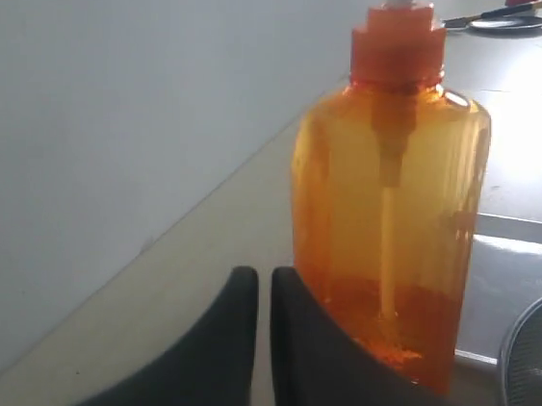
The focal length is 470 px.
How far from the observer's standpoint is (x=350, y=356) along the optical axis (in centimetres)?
7.6

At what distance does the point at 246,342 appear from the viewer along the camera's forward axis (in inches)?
3.23

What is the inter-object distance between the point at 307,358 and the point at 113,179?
1.165 ft

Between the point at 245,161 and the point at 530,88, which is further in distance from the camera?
the point at 530,88

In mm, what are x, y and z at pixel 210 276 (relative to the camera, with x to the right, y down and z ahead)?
(-53, 65, 419)

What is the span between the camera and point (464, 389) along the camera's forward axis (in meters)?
0.306

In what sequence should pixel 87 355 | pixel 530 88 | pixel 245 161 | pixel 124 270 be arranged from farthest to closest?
pixel 530 88, pixel 245 161, pixel 124 270, pixel 87 355

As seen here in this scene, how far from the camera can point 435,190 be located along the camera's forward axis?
0.169 meters

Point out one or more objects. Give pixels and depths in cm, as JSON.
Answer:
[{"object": "orange soap bottle", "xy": [393, 214], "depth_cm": 17.1}, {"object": "plate", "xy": [508, 22], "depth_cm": 116.8}]

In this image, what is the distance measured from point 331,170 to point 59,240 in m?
0.269

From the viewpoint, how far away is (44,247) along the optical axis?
0.355 m

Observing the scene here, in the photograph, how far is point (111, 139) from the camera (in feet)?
1.267

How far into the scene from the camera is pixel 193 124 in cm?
48.1

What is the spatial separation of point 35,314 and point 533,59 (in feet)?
3.178

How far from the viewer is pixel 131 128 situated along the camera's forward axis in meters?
0.404

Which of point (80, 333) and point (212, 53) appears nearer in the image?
point (80, 333)

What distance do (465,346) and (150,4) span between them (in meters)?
0.359

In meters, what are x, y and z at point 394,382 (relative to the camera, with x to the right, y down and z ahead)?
(0.017, 0.025, 0.066)
